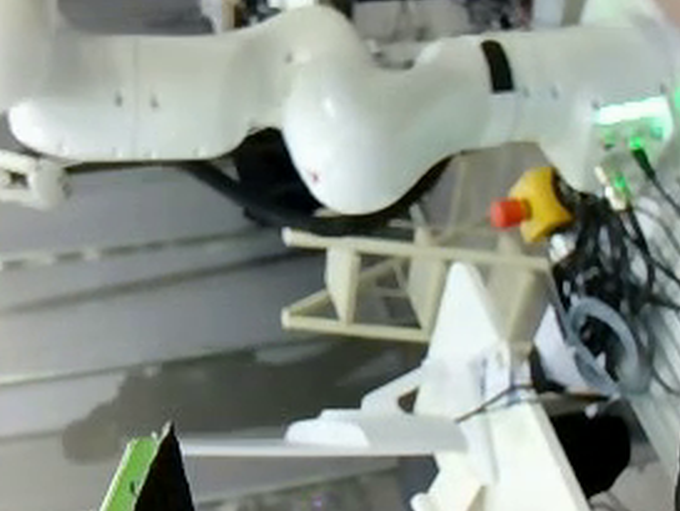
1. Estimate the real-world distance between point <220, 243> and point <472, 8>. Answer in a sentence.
Point <220, 243> and point <472, 8> sit about 1.40 metres from each other.
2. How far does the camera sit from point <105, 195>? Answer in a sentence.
Point <105, 195> lies at roughly 3.83 metres from the camera.
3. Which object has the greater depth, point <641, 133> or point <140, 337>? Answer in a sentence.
For point <641, 133> versus point <140, 337>, the deeper object is point <140, 337>.
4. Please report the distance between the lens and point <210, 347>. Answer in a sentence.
Point <210, 347> appears at a camera distance of 3.30 metres.
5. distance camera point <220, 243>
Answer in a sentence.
In this image, the depth of point <220, 243> is roughly 3.68 metres.
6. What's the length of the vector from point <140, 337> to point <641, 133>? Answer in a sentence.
The segment joining point <140, 337> and point <641, 133> has a length of 2.67 metres.
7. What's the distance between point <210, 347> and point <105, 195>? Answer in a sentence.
As the crow flies, point <210, 347> to point <105, 195> is 0.96 metres.
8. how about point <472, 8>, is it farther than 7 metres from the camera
no
